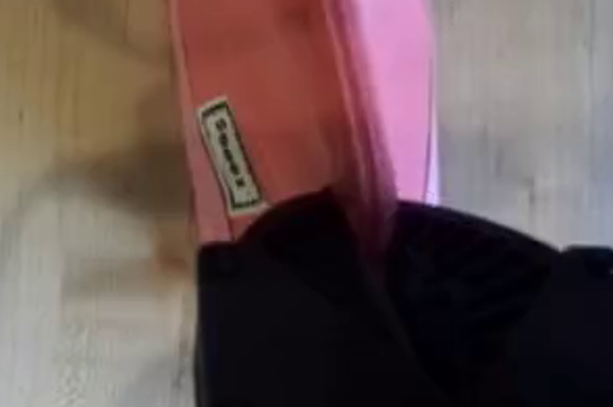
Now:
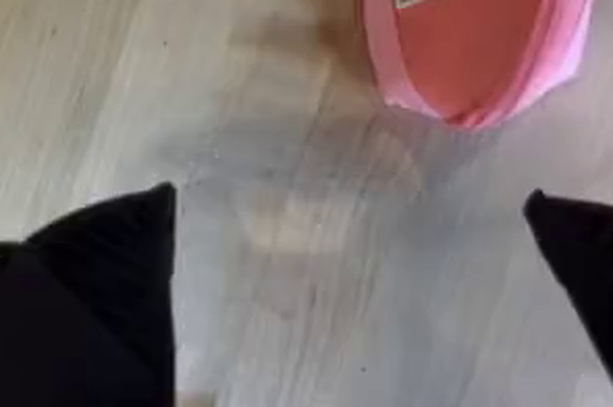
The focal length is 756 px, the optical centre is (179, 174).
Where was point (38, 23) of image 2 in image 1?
out of view
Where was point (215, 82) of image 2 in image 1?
[56, 345]
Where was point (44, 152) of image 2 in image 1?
out of view
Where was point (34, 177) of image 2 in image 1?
out of view
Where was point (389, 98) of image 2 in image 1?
hidden
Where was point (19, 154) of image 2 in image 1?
out of view
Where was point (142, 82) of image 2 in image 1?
out of view
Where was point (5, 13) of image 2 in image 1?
out of view
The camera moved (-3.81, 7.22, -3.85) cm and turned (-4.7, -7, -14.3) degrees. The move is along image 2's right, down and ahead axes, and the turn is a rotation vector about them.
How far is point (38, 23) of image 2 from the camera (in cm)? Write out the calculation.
Same point in image 1: out of view, so can't triangulate
Depth by eye ≈ 35.1 cm
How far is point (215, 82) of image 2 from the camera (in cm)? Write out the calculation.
Same point in image 1: (56, 345)
Lens distortion: small
With the camera's turn undone = (56, 345) rotated by (4.7, 7, 14.3) degrees = (120, 256)
Disparity in y = 256 − 82 = 174 px
Pixels from centre = 256 − 174 = 82 px
Depth = (focal length × move down − pixels from centre × move ahead) / disparity = (756 × 7.22 − 82 × (-3.85)) / 174 = (5458.32 − (-315.7)) / 174 = 5774.02 / 174 = 33.2 cm
